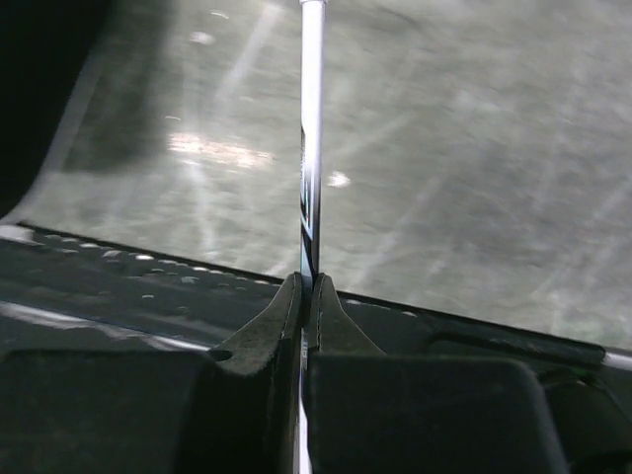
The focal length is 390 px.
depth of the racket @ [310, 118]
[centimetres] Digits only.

12.7

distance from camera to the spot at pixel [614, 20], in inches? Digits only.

7.5

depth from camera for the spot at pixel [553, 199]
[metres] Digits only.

0.224

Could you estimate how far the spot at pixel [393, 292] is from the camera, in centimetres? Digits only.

25.4

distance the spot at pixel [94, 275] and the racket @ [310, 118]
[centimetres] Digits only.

21.6

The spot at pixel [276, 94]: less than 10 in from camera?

Yes.

